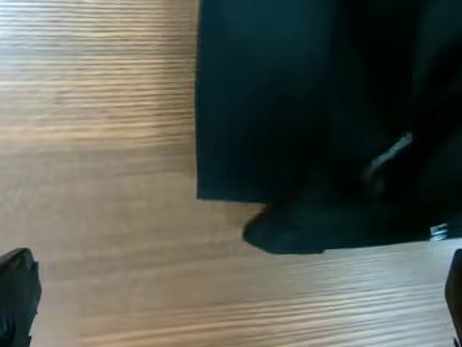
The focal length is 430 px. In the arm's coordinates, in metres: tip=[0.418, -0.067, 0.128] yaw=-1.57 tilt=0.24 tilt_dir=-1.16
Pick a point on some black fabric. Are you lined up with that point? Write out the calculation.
Black fabric: at (423, 15)
Spot straight below the gripper: (186, 90)
Error right in the picture ~ 0.107 m
Error up in the picture ~ 0.042 m
Picture right, in the arm's axes = (cos(yaw), sin(yaw)) = (cos(-1.57), sin(-1.57)) = (0.001, -1.000)
Picture up, in the arm's axes = (-sin(yaw), cos(yaw)) = (1.000, 0.001)
Move = error right * picture right + error up * picture up = 0.107 * (0.001, -1.000) + 0.042 * (1.000, 0.001) = (0.042, -0.107) m
Target = tip + move = (0.418, -0.067) + (0.042, -0.107) = (0.460, -0.174) m
Distance to move = sqrt(0.042**2 + (-0.107)**2) = 0.115 m
Lined up (within 0.02 m)? 0.115 >= 0.02, so no
